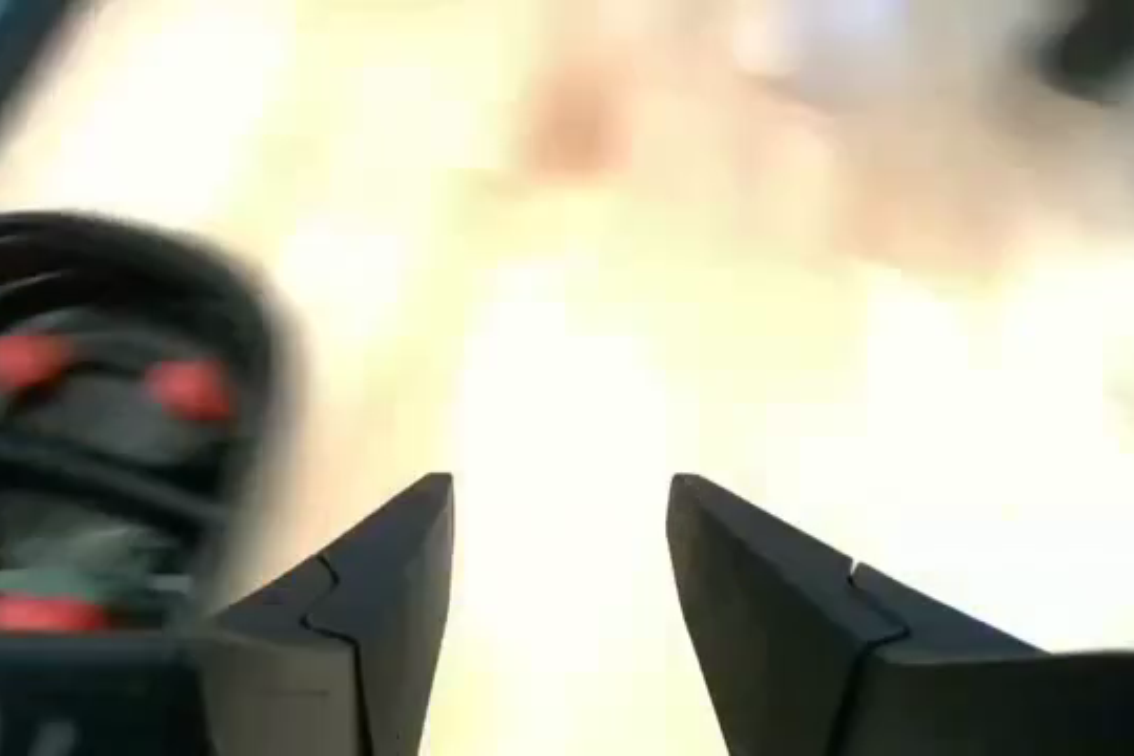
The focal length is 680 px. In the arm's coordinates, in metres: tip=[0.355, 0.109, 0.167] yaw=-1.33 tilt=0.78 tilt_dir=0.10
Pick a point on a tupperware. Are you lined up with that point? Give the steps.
Tupperware: at (78, 442)
Where the gripper would land, going straight down: (472, 613)
Offset right in the image ~ -0.145 m
Offset up in the image ~ 0.054 m
Image right, in the arm's axes = (cos(yaw), sin(yaw)) = (cos(-1.33), sin(-1.33)) = (0.238, -0.971)
Image up, in the arm's axes = (-sin(yaw), cos(yaw)) = (0.971, 0.238)
Move = offset right * image right + offset up * image up = -0.145 * (0.238, -0.971) + 0.054 * (0.971, 0.238) = (0.018, 0.154) m
Target = tip + move = (0.355, 0.109) + (0.018, 0.154) = (0.373, 0.263) m
Length of the move = sqrt(0.018**2 + 0.154**2) = 0.155 m
Lined up (within 0.02 m)? 0.155 >= 0.02, so no
